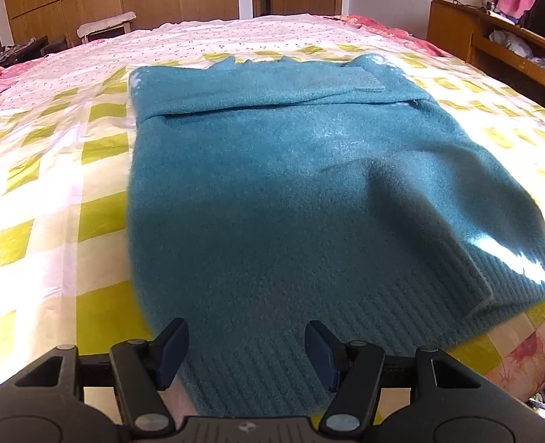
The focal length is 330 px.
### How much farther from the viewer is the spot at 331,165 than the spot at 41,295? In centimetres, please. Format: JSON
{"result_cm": 10.5}

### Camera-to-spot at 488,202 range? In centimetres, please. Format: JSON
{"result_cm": 28.4}

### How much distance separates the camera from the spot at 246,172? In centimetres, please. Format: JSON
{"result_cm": 28.9}

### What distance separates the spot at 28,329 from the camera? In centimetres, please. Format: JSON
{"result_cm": 17.5}

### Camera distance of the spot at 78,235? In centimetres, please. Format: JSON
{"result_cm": 24.6}

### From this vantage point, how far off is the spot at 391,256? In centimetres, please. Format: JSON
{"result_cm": 22.2}

